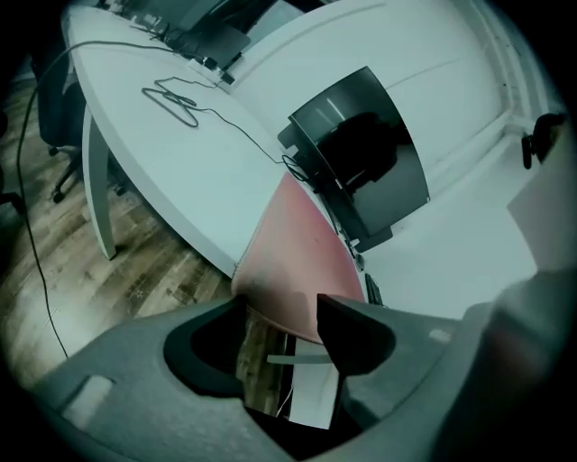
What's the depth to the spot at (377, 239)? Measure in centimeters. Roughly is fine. 73 cm
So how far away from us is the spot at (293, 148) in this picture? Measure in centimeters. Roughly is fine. 54 cm
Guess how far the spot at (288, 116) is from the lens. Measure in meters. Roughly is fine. 0.40 m
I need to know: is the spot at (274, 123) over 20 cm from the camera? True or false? True
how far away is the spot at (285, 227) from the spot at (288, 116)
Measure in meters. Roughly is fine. 0.45 m
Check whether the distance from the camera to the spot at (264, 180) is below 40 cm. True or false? True
